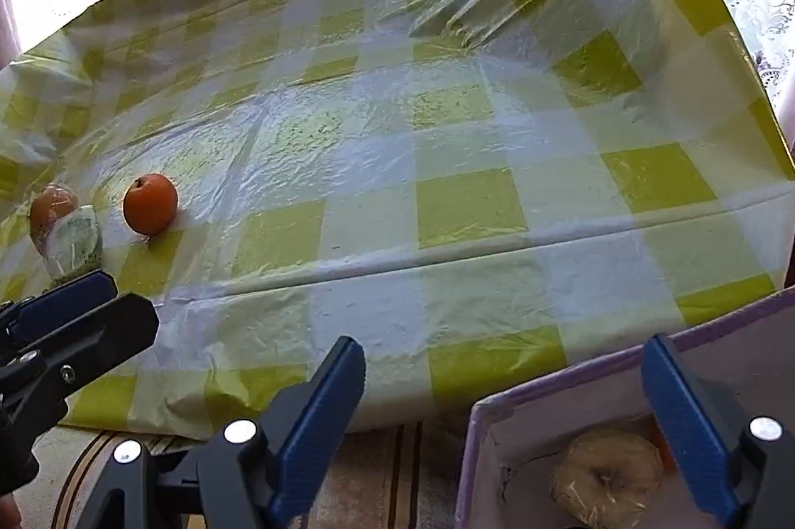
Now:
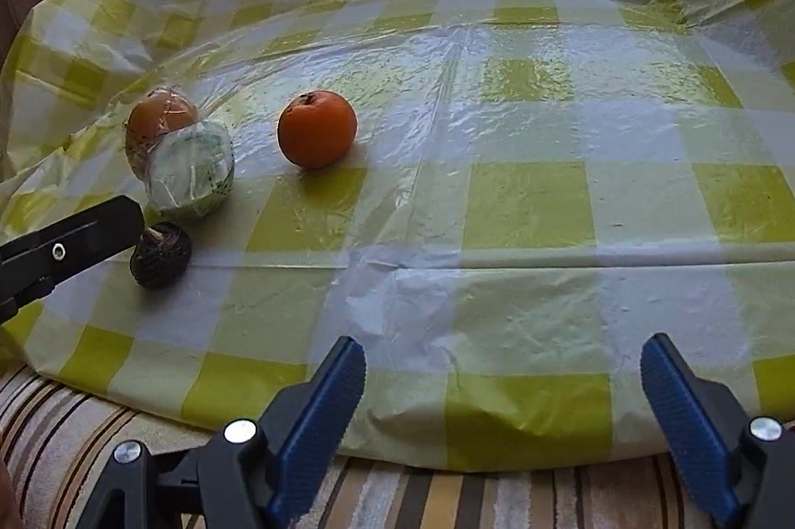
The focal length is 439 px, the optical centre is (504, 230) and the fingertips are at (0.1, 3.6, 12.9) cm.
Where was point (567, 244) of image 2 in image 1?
[296, 268]
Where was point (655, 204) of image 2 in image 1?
[373, 224]
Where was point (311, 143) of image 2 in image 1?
[144, 217]
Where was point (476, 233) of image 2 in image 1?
[239, 269]
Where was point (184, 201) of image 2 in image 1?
[68, 270]
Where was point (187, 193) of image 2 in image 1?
[70, 264]
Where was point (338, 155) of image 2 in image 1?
[166, 222]
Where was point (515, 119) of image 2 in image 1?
[286, 171]
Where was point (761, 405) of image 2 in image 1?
[431, 387]
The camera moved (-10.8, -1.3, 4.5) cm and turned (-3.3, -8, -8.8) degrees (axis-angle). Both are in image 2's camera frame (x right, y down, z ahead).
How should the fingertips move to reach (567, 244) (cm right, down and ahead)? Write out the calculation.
In image 1: (296, 268)
Lens distortion: too large to triangulate
Estimated depth ~ 18.4 cm
Right of the camera = (x - centre x) * depth / focal length = (567 - 504) * 18.4 / 439 = 2.6 cm
Down from the camera = (y - centre y) * depth / focal length = (244 - 230) * 18.4 / 439 = 0.6 cm
From the fingertips = (right, down, depth) - fingertips = (2.6, 0.6, 18.4) - (0.1, 3.6, 12.9) = (2.5, -3.0, 5.5) cm
Would closing now pinch that exact spot? no
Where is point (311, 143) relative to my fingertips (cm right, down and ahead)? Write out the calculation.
In image 1: (144, 217)
Lens distortion: too large to triangulate
Estimated depth ~ 21.0 cm
Right of the camera ~ -10.1 cm
Down from the camera ~ -4.6 cm
From the fingertips = (right, down, depth) - fingertips = (-10.1, -4.6, 21.0) - (0.1, 3.6, 12.9) = (-10.2, -8.2, 8.1) cm
Would closing now pinch that exact spot? no
